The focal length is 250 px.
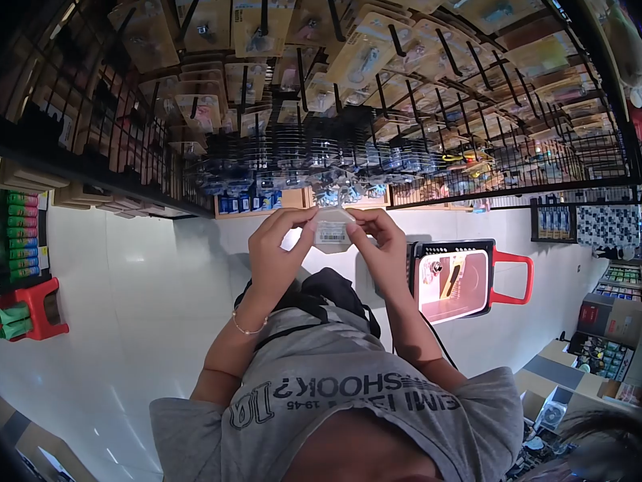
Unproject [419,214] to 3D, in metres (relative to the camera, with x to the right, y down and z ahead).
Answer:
(0.647, -0.175, 1.525)

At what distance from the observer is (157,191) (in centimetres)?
44.0

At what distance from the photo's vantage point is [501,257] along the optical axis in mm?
955

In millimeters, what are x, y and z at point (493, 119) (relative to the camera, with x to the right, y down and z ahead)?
(468, -336, 492)

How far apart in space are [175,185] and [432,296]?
1.25m

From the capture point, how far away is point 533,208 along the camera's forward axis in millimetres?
1884

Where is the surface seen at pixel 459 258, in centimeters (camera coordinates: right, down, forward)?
(70.5, 9.1, 111.3)

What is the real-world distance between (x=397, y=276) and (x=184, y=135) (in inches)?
19.34

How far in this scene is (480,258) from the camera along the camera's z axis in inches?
41.06

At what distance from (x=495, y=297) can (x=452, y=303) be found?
243 millimetres

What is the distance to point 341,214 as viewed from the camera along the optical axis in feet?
0.97

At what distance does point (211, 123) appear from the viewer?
376 millimetres

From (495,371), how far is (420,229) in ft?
4.84

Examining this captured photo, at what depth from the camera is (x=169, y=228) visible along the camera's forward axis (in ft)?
3.73

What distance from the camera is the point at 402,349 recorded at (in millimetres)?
359

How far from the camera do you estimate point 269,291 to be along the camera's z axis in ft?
0.96
